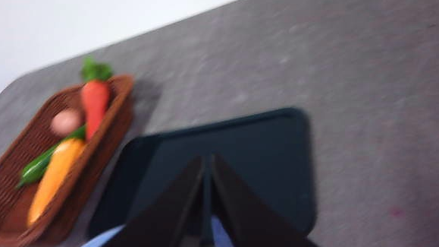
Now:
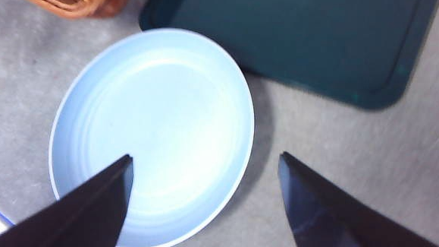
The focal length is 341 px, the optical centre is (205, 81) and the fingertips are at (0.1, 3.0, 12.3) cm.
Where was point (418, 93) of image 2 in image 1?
[327, 211]
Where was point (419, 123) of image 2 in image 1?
[338, 235]
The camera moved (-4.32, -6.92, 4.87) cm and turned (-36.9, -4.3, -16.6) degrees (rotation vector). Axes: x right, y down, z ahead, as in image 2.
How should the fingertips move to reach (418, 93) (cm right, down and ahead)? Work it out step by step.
In image 1: (327, 211)
Lens distortion: small
Corrected for the turn = (327, 211) rotated by (36.9, 4.3, 16.6) degrees = (339, 19)
Parallax in x = 339 - 418 = -79 px
Pixels from centre = 339 - 205 = 134 px
Depth = (focal length × move right - pixels from centre × move ahead) / parallax = (341 × (-4.32) - 134 × 4.87) / (-79) = (-1473.12 - 652.58) / (-79) = -2125.7 / (-79) = 26.9 cm
Right of the camera = (x - centre x) × depth / focal length = (418 - 205) × 26.9 / 341 = 16.8 cm
Down from the camera = (y - centre y) × depth / focal length = (93 - 81) × 26.9 / 341 = 0.9 cm
From the fingertips = (right, down, depth) - fingertips = (16.8, 0.9, 26.9) - (0.1, 3.0, 12.3) = (16.7, -2.1, 14.6) cm
Would the fingertips close on that exact spot? no
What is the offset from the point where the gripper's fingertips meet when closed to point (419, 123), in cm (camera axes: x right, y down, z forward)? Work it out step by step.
In image 1: (338, 235)
Lens distortion: small
Corrected for the turn = (338, 235) rotated by (36.9, 4.3, 16.6) degrees = (338, 42)
Parallax in x = 338 - 419 = -81 px
Pixels from centre = 338 - 205 = 133 px
Depth = (focal length × move right - pixels from centre × move ahead) / parallax = (341 × (-4.32) - 133 × 4.87) / (-81) = (-1473.12 - 647.71) / (-81) = -2120.83 / (-81) = 26.2 cm
Right of the camera = (x - centre x) × depth / focal length = (419 - 205) × 26.2 / 341 = 16.4 cm
Down from the camera = (y - centre y) × depth / focal length = (123 - 81) × 26.2 / 341 = 3.2 cm
From the fingertips = (right, down, depth) - fingertips = (16.4, 3.2, 26.2) - (0.1, 3.0, 12.3) = (16.3, 0.2, 13.9) cm
Would the fingertips close on that exact spot? no
